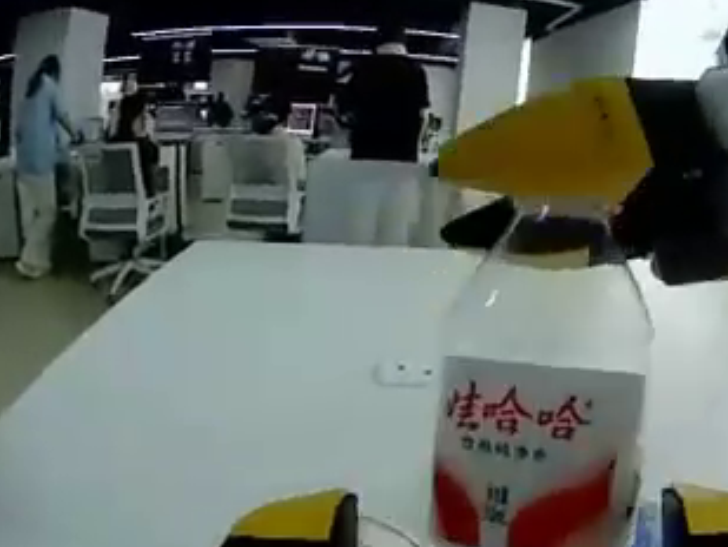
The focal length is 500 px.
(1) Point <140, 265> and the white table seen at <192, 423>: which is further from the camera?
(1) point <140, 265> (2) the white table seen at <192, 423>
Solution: (1) point <140, 265>
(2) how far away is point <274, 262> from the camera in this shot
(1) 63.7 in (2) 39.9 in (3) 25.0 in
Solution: (2) 39.9 in
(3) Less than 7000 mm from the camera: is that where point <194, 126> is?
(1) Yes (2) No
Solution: (1) Yes
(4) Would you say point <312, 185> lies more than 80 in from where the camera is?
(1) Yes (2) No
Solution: (2) No
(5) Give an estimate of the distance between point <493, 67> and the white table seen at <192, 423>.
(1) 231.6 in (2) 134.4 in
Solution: (1) 231.6 in
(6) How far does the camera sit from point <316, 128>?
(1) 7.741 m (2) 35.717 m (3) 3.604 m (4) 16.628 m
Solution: (3) 3.604 m
